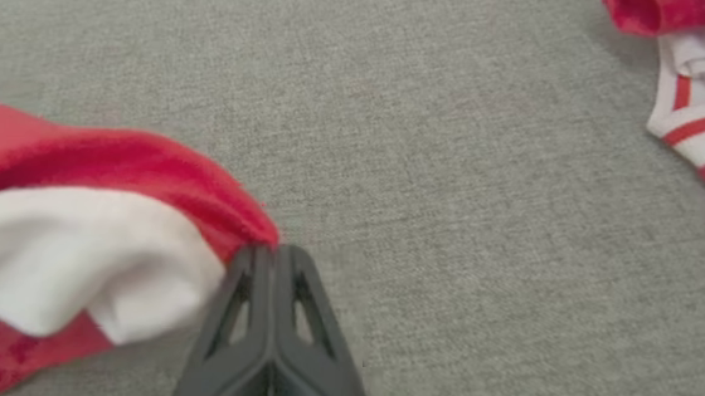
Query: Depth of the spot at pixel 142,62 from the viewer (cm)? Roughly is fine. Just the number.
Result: 21
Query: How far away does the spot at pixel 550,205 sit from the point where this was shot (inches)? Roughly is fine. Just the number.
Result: 6
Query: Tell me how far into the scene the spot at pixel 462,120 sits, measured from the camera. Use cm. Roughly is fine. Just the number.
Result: 17
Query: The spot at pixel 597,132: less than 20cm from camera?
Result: Yes.
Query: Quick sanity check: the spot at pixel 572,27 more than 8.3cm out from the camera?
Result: Yes.
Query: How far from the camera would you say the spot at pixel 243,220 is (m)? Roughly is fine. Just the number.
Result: 0.10
